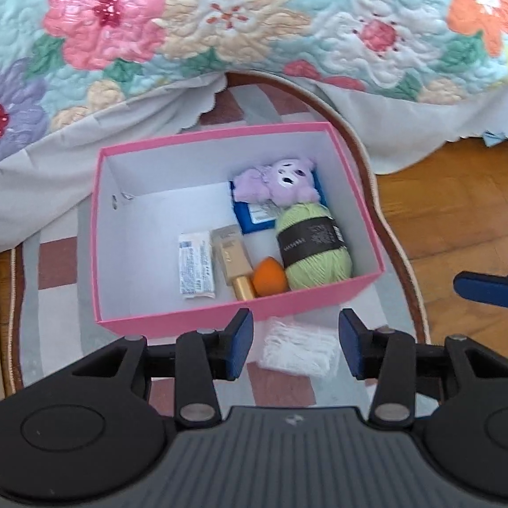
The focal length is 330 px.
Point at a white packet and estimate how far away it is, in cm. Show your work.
Pixel: (298, 349)
Opposite edges: (264, 342), (338, 357)
Span in the image = sqrt((338 - 264)^2 + (357 - 342)^2) = 76 px
Real span ≈ 8.7 cm
Depth = focal length * real span / span in the image = 330 * 8.7 / 76 = 37.8 cm
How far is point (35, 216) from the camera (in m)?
0.36
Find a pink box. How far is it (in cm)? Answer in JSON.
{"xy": [186, 319], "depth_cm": 30.0}
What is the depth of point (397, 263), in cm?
46.1
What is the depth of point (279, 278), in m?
0.39
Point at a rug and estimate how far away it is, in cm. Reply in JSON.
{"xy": [54, 320], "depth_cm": 33.7}
